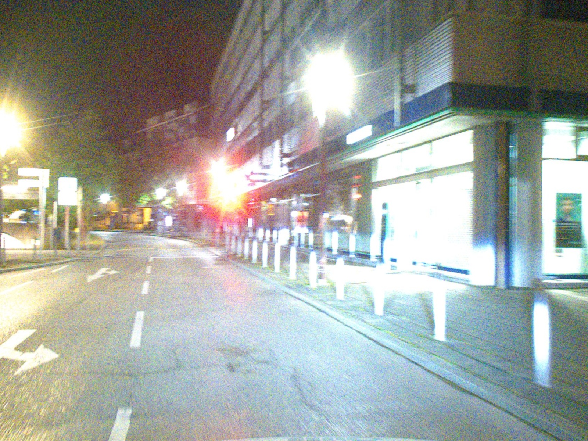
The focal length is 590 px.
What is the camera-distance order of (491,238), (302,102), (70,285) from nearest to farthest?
1. (491,238)
2. (70,285)
3. (302,102)

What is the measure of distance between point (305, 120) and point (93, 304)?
45.2ft

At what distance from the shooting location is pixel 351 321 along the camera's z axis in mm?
8797

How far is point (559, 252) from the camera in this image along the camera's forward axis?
1392 centimetres

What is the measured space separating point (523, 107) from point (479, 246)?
320 cm

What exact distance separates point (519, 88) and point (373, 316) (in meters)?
5.83

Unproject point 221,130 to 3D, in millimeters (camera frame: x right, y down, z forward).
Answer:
(-7031, -8279, 57328)

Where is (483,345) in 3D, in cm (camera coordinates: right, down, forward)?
(220, 139, 686)

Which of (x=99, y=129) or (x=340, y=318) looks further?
(x=99, y=129)

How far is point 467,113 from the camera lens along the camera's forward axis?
1172 cm

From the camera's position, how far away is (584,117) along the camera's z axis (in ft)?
39.8

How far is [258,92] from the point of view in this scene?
114 ft

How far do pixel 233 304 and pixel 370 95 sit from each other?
7850 mm

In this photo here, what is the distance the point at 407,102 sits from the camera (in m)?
13.6

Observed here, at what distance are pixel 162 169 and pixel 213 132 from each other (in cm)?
1151

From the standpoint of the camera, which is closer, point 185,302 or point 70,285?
point 185,302

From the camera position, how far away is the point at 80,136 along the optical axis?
125ft

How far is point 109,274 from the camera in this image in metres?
18.0

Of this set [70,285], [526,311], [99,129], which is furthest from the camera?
[99,129]

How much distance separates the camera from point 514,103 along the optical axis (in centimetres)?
1172

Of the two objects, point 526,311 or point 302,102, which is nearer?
point 526,311

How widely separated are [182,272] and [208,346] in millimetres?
11126

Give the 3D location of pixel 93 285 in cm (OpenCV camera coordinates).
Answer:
(-493, 152, 1470)
